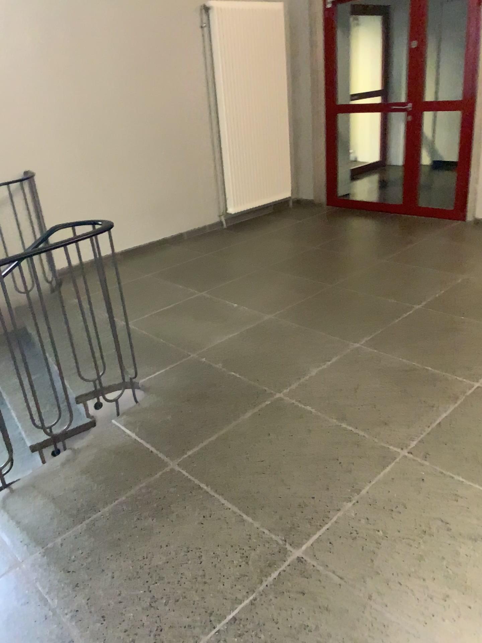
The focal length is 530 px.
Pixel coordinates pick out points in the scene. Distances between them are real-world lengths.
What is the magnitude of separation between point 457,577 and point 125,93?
4458mm

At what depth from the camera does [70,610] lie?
5.46 feet

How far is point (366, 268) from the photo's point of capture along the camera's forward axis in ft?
13.9

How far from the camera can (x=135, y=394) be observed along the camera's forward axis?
2803 millimetres

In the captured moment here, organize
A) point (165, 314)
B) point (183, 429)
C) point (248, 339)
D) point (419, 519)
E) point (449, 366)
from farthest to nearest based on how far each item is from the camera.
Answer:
point (165, 314) → point (248, 339) → point (449, 366) → point (183, 429) → point (419, 519)

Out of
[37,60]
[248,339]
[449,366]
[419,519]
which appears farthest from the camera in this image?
[37,60]

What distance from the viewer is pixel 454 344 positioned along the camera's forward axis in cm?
297

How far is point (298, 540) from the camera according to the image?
6.02 feet

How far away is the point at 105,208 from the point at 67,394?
251 cm

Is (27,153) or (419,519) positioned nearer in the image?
(419,519)

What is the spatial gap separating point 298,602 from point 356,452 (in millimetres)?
746

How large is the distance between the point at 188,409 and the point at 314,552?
1049 mm

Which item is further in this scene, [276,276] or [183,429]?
[276,276]

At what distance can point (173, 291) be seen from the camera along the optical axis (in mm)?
4113

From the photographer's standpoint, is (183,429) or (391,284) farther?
(391,284)

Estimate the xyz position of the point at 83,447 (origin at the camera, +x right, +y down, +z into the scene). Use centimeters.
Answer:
(-71, 60, 243)

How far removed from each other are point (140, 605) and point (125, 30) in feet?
14.8

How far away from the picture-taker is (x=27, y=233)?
4340 mm

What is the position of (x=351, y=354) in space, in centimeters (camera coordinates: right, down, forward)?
(62, 22, 299)

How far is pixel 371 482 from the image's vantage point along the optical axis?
206cm

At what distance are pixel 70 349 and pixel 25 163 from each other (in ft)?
7.88

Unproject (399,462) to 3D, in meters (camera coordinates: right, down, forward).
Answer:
(0.64, 0.59, 2.15)

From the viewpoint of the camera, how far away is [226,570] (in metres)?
1.75
